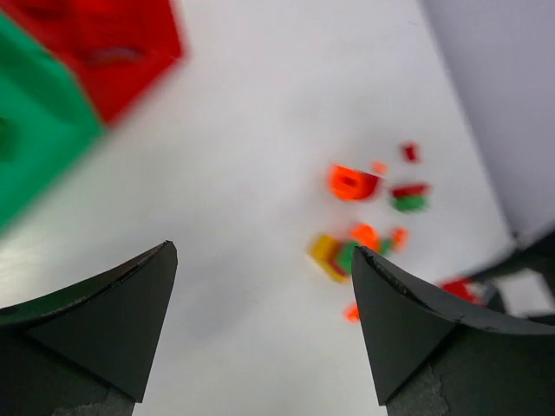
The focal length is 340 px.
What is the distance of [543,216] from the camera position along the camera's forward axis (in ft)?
2.35

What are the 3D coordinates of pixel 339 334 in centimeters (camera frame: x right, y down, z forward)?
(8.3, 16.5, 44.6)

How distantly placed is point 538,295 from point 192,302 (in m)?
0.80

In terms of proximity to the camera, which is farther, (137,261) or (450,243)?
(450,243)

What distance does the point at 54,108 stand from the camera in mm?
276

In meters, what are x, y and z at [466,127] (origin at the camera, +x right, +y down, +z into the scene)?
(0.392, -0.170, 0.693)

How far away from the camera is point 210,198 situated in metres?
0.37

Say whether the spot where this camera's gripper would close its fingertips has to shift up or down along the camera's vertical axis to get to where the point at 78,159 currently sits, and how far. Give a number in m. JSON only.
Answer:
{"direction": "up", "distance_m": 0.064}

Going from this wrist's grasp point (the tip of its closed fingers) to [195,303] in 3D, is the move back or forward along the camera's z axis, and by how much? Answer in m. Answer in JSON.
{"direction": "forward", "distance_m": 0.201}

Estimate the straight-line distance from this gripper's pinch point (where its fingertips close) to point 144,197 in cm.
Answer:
22.7

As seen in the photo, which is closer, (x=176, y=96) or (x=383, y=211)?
(x=176, y=96)

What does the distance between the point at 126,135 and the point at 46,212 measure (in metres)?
0.10

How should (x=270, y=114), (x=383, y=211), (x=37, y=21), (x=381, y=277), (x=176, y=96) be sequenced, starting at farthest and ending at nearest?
(x=383, y=211) > (x=270, y=114) > (x=176, y=96) > (x=37, y=21) > (x=381, y=277)

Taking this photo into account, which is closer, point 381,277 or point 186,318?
point 381,277

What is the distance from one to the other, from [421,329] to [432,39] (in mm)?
741

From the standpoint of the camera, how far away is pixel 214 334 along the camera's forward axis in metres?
0.36

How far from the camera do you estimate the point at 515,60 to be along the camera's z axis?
24.52 inches

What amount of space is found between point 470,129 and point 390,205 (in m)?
0.32

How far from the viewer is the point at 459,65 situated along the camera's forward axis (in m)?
0.69

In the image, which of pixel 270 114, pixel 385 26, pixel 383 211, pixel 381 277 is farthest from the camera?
pixel 385 26

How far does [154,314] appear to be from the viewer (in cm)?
12.5

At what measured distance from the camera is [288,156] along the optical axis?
1.435 ft

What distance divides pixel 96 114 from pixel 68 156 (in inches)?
1.63

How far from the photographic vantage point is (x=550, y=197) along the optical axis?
689 millimetres

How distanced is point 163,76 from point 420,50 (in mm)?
515

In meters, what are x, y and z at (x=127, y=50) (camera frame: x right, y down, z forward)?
(-0.139, -0.149, 0.313)

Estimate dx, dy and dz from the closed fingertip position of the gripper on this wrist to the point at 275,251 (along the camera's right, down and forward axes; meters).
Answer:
(0.005, 0.032, 0.260)
